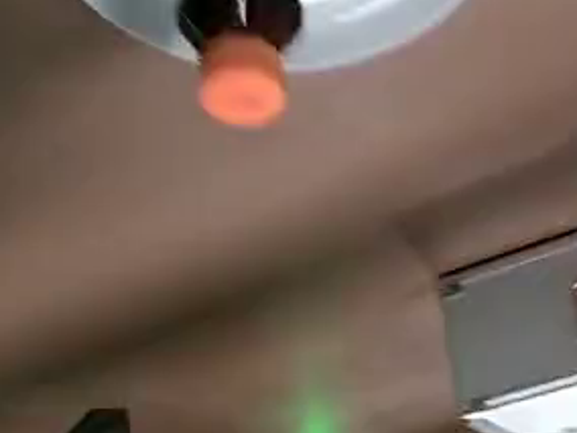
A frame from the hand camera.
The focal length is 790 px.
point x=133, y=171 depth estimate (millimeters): 485
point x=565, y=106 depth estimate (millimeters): 456
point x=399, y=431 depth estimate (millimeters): 1066
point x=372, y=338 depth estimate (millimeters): 757
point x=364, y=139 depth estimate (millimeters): 470
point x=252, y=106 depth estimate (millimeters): 272
